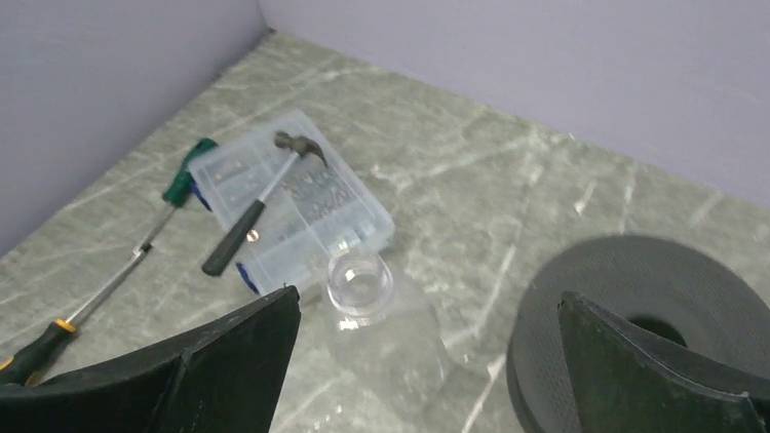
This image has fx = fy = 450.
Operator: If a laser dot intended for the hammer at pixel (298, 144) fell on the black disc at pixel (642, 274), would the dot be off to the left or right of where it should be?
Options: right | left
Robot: right
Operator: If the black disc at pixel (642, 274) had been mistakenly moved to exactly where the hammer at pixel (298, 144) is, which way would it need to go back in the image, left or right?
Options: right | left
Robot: right
